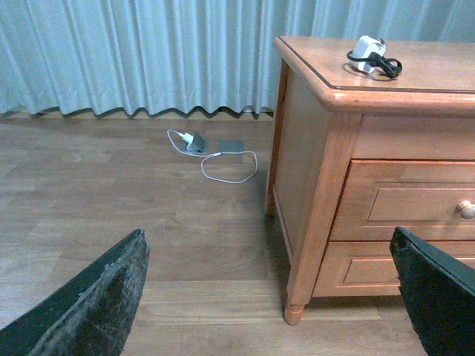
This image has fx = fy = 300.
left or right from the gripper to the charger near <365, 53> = right
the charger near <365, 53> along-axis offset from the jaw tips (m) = 0.332
